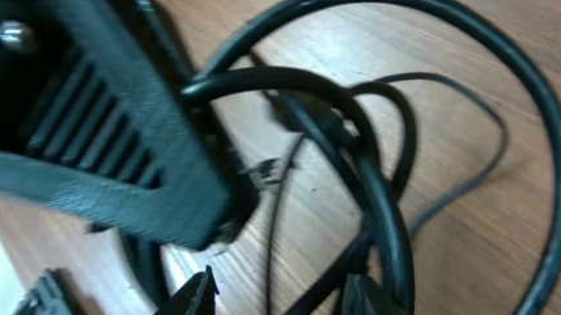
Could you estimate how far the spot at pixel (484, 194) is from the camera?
14.3 inches
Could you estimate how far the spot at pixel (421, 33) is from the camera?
16.6 inches
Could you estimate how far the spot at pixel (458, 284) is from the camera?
14.0 inches
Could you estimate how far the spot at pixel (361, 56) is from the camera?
17.4 inches
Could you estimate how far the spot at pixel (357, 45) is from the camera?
17.6 inches
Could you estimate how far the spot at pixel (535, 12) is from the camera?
15.0 inches
